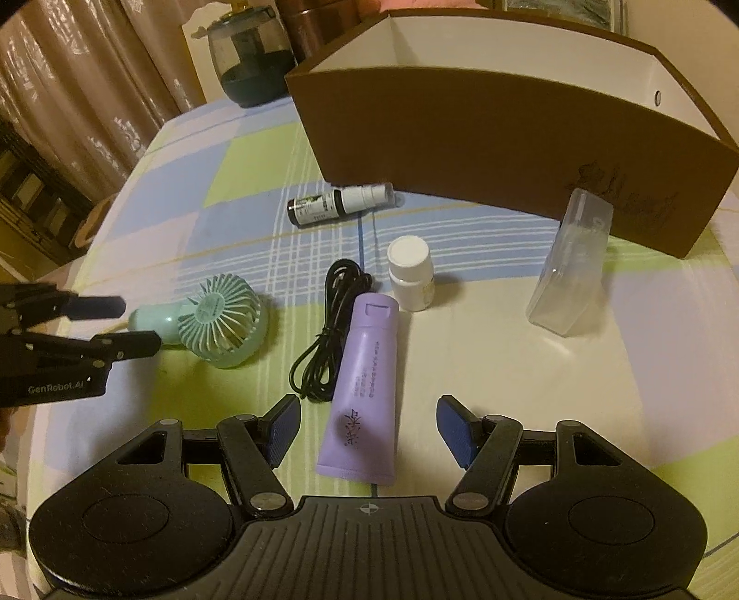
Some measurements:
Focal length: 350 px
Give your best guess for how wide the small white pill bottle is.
0.026 m

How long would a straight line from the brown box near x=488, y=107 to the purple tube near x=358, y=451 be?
0.223 m

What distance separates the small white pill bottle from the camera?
0.191 m

